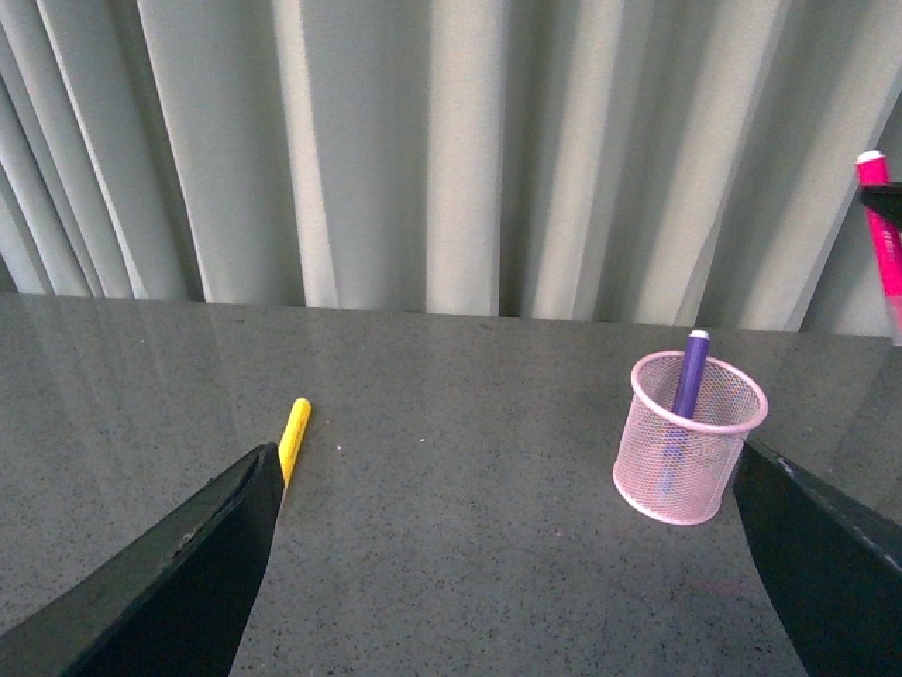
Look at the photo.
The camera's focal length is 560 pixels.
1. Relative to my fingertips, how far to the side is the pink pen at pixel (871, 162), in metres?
0.213 m right, more or less.
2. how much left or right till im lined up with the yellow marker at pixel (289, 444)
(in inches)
Best guess: 5.4 in left.
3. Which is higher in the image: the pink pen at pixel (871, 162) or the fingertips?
In the image, the pink pen at pixel (871, 162) appears higher than the fingertips.
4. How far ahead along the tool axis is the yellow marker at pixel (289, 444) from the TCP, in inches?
10.7 in forward.
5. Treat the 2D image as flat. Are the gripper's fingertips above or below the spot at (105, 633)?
In the 2D image, the gripper's fingertips are above the spot at (105, 633).
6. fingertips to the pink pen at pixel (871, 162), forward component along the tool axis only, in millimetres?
It's 224 mm.
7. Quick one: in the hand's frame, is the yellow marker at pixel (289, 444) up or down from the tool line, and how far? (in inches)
The gripper should go 8.8 in down.
